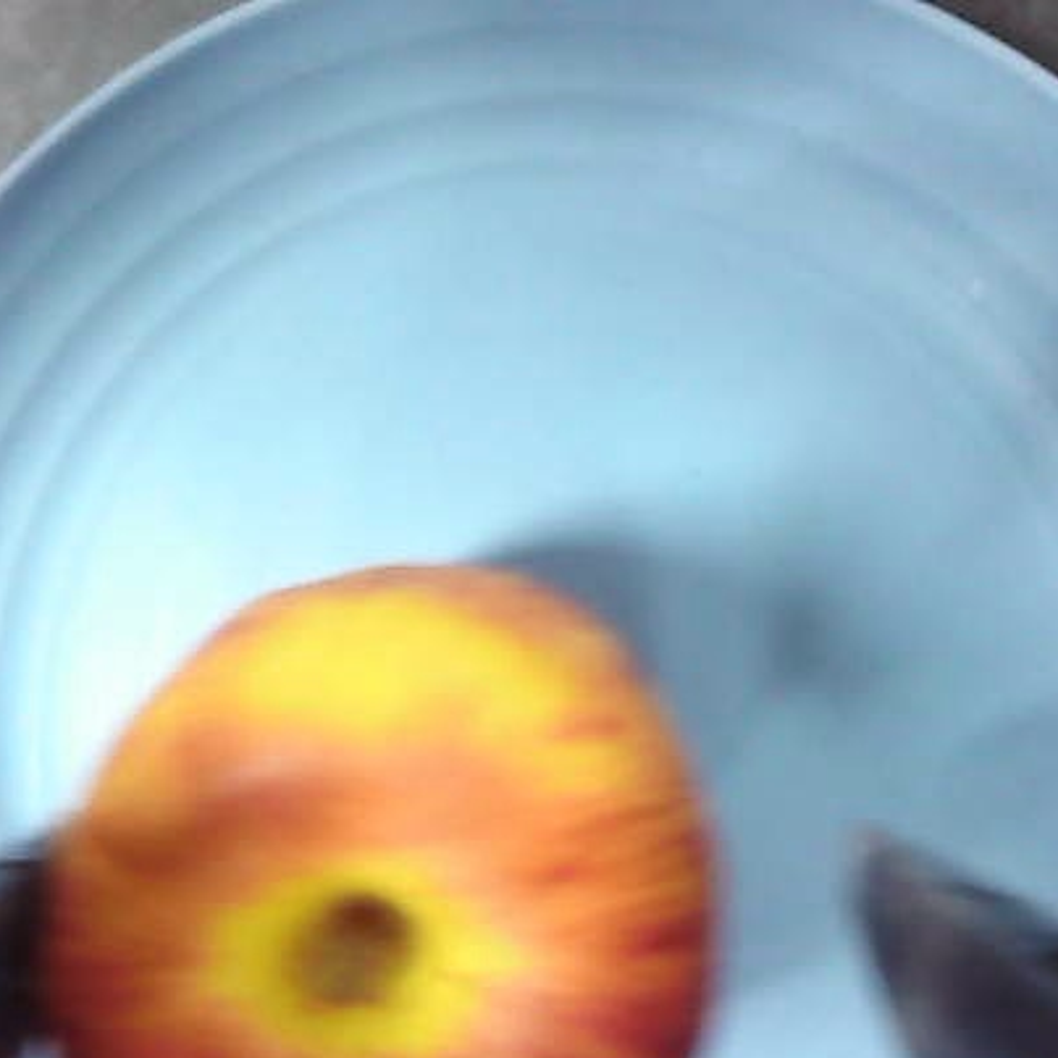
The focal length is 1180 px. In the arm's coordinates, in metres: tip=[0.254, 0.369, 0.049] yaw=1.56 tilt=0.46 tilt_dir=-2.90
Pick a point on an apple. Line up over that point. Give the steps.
Apple: at (384, 1027)
Spot straight below the gripper: (468, 855)
Offset right in the picture ≈ -0.004 m
Offset up in the picture ≈ -0.011 m
Picture right, in the arm's axes = (cos(yaw), sin(yaw)) = (cos(1.56), sin(1.56)) = (0.011, 1.000)
Picture up, in the arm's axes = (-sin(yaw), cos(yaw)) = (-1.000, 0.011)
Move = offset right × picture right + offset up × picture up = -0.004 × (0.011, 1.000) + (-0.011) × (-1.000, 0.011) = (0.011, -0.004) m
Goal = tip + move = (0.254, 0.369) + (0.011, -0.004) = (0.265, 0.365) m
Distance to move = √(0.011² + (-0.004)²) = 0.012 m
Lined up already (within 0.02 m)? 0.012 < 0.02, so yes
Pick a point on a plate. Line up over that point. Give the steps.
Plate: at (529, 345)
Spot straight below the gripper: (468, 855)
Offset right in the picture ≈ 0.004 m
Offset up in the picture ≈ 0.067 m
Picture right, in the arm's axes = (cos(yaw), sin(yaw)) = (cos(1.56), sin(1.56)) = (0.011, 1.000)
Picture up, in the arm's axes = (-sin(yaw), cos(yaw)) = (-1.000, 0.011)
Move = offset right × picture right + offset up × picture up = 0.004 × (0.011, 1.000) + 0.067 × (-1.000, 0.011) = (-0.067, 0.005) m
Goal = tip + move = (0.254, 0.369) + (-0.067, 0.005) = (0.187, 0.374) m
Distance to move = √((-0.067)² + 0.005²) = 0.067 m
Lined up already (within 0.02 m)? 0.067 ≥ 0.02, so no
